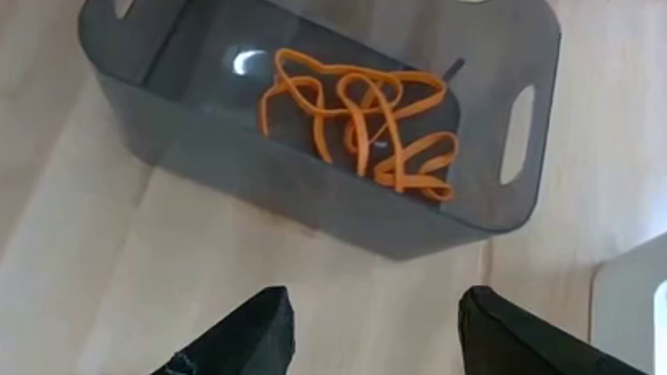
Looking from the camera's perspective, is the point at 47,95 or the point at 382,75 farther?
the point at 382,75

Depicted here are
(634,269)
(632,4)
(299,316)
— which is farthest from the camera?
(632,4)

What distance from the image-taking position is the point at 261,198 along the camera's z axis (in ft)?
0.86

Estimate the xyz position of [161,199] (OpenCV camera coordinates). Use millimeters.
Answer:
(-84, 6, 264)

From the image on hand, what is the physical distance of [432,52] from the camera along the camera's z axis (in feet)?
1.08

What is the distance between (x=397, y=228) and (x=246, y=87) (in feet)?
0.40

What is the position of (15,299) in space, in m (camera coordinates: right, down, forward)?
(-0.137, 0.048, 0.229)

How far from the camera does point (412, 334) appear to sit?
0.907 feet

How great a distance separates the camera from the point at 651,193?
1.188 feet

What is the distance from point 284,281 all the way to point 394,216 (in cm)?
7.2

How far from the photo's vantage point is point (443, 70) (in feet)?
1.09

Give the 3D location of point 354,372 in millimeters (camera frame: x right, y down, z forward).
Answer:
(10, 91, 260)

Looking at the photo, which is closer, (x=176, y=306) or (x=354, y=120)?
(x=176, y=306)

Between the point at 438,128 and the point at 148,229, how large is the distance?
173 millimetres

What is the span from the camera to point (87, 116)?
0.882ft

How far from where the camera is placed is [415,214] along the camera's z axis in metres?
0.22

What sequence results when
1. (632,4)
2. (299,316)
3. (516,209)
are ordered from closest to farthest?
(516,209) < (299,316) < (632,4)

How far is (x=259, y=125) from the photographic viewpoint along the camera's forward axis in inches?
11.47

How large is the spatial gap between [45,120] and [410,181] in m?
0.18

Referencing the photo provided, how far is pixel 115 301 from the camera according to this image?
24.1 cm

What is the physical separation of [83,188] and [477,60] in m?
0.22

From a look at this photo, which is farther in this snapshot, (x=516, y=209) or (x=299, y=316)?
(x=299, y=316)

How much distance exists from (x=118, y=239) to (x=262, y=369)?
0.636 feet
